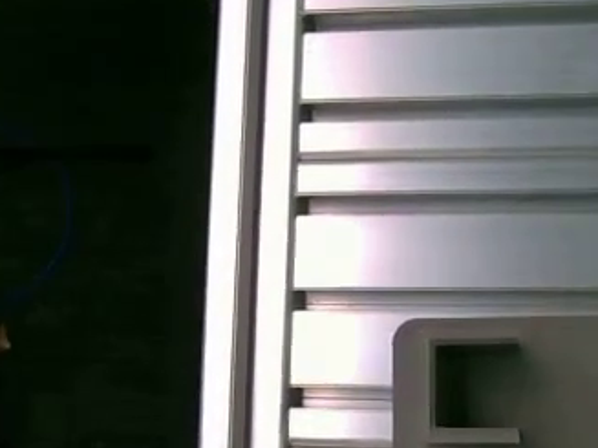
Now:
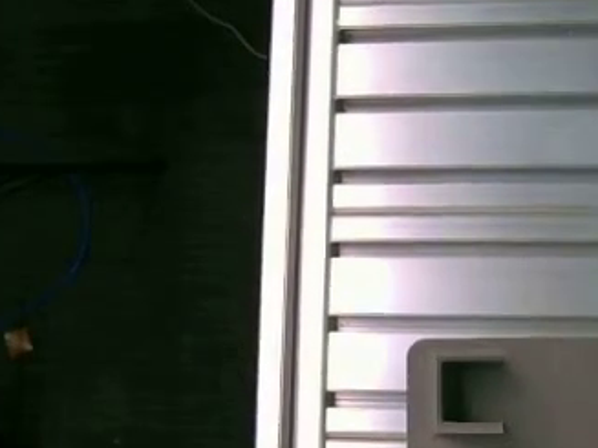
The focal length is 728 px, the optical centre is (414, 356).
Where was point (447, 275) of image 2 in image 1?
[444, 237]
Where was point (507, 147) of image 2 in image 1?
[522, 71]
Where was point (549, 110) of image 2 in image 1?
[576, 24]
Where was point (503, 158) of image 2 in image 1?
[517, 85]
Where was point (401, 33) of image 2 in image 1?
out of view
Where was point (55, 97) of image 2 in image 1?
[34, 81]
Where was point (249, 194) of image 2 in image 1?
hidden
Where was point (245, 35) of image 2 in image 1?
hidden
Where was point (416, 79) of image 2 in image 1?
out of view
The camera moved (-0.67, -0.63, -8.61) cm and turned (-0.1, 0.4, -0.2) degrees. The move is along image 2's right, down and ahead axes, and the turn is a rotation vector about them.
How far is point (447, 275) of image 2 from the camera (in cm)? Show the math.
In image 1: (444, 237)
Lens distortion: small
With the camera's turn undone = (444, 237) rotated by (0.1, -0.4, 0.2) degrees = (439, 236)
Disparity in y = 236 - 275 = -39 px
Pixels from centre = 236 - 356 = -120 px
Depth = (focal length × move down - pixels from centre × move ahead) / disparity = (728 × (-0.63) - (-120) × (-8.61)) / (-39) = (-458.64 - 1033.2) / (-39) = -1491.84 / (-39) = 38.3 cm
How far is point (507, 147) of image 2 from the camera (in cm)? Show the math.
In image 1: (522, 71)
Lens distortion: small
With the camera's turn undone = (522, 71) rotated by (0.1, -0.4, 0.2) degrees = (518, 70)
Disparity in y = 70 - 147 = -77 px
Pixels from centre = 70 - 356 = -286 px
Depth = (focal length × move down - pixels from centre × move ahead) / disparity = (728 × (-0.63) - (-286) × (-8.61)) / (-77) = (-458.64 - 2462.46) / (-77) = -2921.1 / (-77) = 37.9 cm
